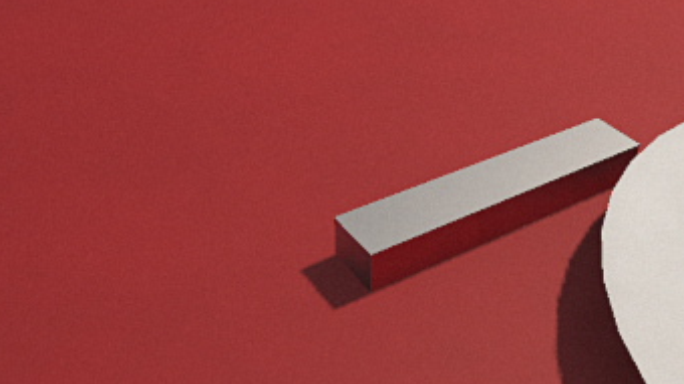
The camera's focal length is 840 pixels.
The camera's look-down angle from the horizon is 36°.
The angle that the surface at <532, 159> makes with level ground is 0°.
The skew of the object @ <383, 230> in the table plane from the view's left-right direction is 31°.
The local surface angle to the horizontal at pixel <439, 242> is 90°.
